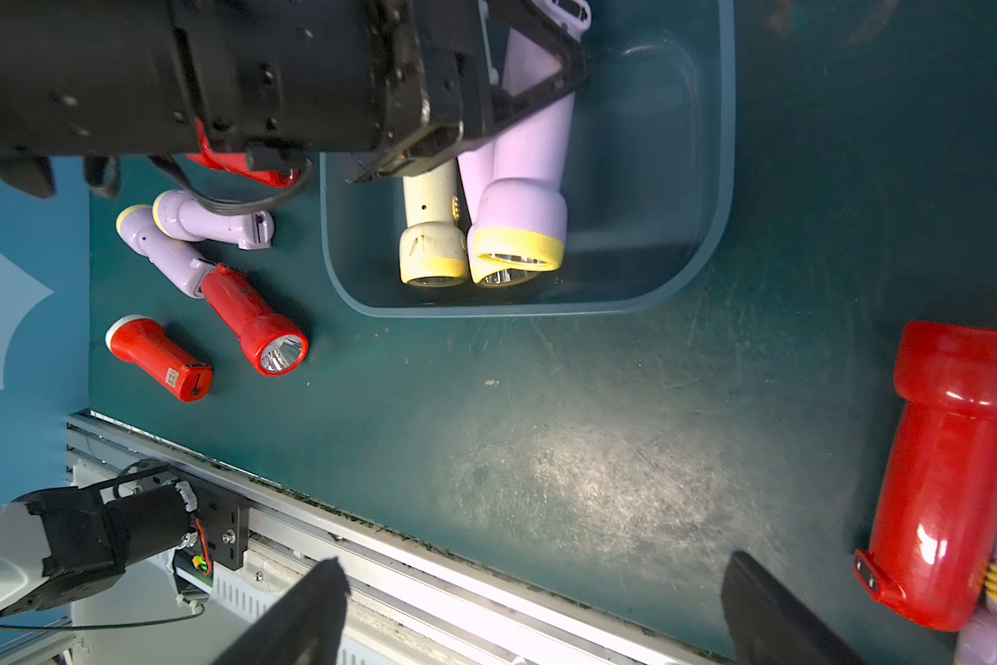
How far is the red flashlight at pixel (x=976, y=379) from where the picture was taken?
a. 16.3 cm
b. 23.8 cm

a

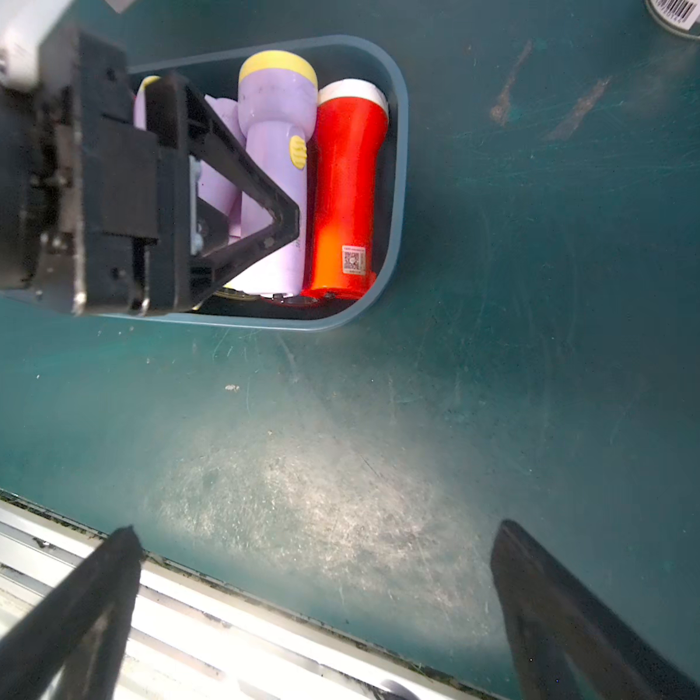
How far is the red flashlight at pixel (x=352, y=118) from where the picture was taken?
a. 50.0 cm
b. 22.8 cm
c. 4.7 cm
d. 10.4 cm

b

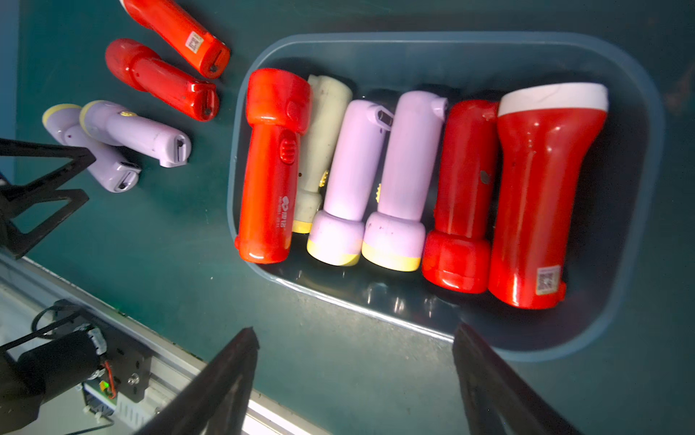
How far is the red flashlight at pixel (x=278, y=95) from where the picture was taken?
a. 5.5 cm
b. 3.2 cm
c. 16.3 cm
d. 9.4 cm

c

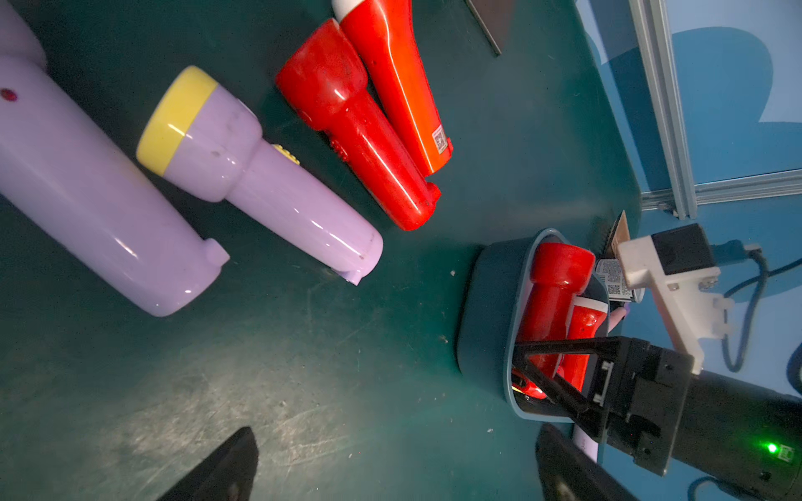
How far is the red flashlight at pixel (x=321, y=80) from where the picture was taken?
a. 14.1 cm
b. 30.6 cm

a

